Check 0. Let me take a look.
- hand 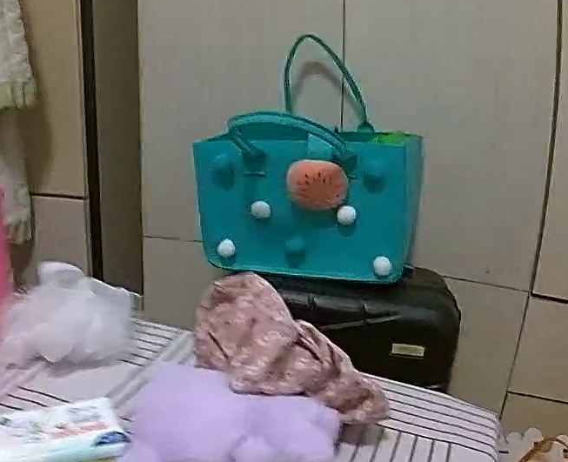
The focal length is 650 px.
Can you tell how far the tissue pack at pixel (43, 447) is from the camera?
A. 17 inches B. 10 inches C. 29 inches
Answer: B. 10 inches
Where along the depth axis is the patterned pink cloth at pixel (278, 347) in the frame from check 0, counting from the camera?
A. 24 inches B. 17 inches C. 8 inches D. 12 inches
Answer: D. 12 inches
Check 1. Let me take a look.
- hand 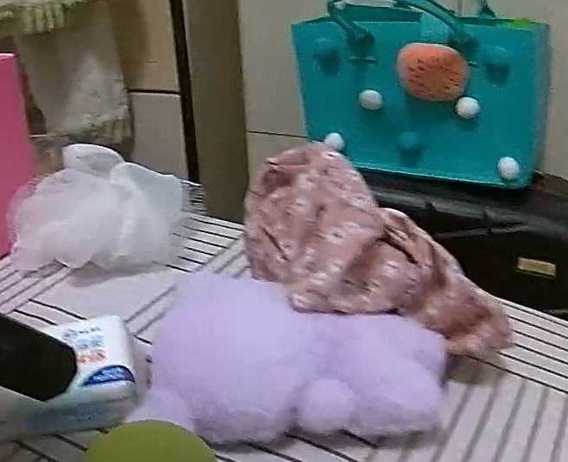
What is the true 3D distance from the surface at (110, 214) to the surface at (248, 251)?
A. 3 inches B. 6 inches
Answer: A. 3 inches
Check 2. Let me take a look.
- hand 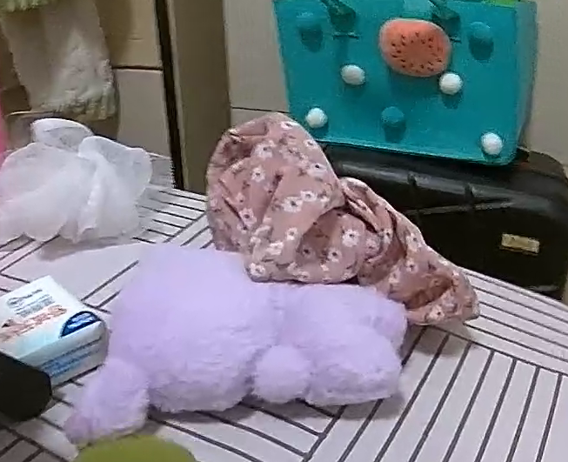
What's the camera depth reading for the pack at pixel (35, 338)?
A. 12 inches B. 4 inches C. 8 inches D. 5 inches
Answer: C. 8 inches
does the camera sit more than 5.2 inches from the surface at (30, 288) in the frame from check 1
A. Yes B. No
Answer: A. Yes
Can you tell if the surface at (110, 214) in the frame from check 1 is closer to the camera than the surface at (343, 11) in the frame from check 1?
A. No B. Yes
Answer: B. Yes
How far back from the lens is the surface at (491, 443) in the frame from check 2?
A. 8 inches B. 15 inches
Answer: A. 8 inches
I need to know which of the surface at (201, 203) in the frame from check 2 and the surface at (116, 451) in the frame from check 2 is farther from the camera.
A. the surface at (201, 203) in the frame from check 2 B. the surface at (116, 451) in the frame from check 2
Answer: A. the surface at (201, 203) in the frame from check 2
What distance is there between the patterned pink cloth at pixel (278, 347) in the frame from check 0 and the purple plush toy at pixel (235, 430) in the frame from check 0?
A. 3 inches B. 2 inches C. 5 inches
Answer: B. 2 inches
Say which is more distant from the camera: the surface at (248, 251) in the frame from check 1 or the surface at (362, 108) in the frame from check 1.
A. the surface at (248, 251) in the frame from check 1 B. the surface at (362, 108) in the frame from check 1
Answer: B. the surface at (362, 108) in the frame from check 1
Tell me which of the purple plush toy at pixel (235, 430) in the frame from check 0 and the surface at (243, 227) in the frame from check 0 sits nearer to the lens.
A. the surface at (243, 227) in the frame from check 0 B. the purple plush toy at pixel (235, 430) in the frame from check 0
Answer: B. the purple plush toy at pixel (235, 430) in the frame from check 0
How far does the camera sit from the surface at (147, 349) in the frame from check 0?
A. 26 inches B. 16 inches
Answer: B. 16 inches
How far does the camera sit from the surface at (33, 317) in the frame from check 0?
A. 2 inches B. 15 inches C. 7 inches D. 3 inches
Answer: B. 15 inches
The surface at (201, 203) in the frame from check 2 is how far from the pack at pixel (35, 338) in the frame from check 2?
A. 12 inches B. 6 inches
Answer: B. 6 inches
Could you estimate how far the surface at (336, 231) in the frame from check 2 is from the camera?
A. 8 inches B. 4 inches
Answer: A. 8 inches
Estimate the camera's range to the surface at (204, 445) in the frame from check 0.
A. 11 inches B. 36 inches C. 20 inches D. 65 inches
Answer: A. 11 inches
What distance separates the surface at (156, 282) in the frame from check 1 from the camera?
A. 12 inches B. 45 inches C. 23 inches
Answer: A. 12 inches
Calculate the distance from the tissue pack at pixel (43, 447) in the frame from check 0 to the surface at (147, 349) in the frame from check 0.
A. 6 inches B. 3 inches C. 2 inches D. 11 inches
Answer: A. 6 inches
